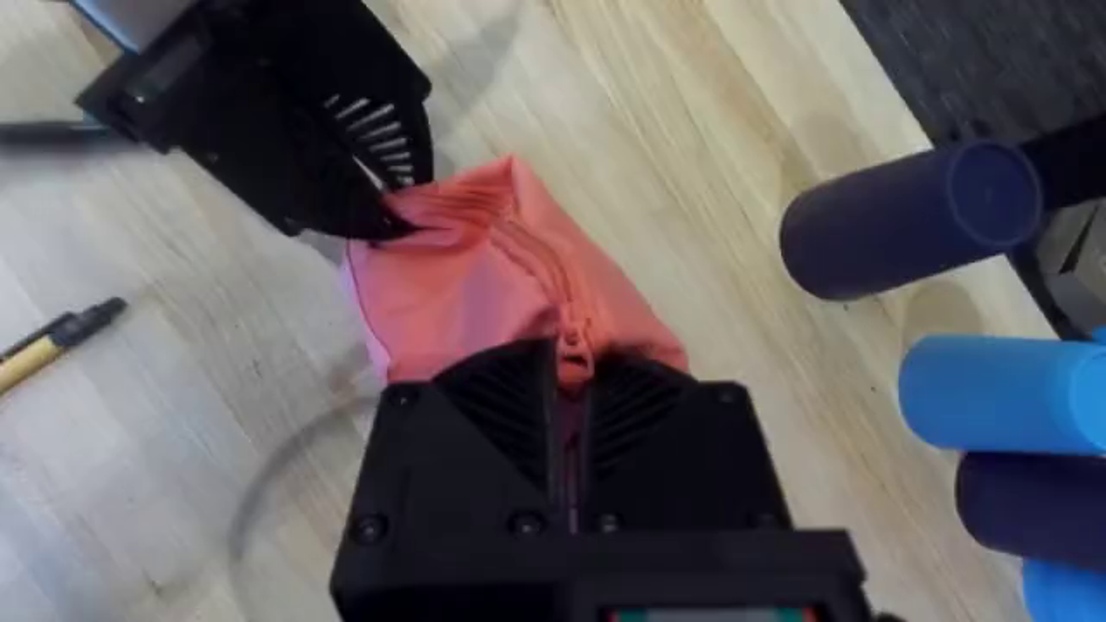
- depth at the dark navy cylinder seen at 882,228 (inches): 13
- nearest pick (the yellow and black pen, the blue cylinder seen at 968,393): yellow and black pen
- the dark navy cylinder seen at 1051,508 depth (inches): 14
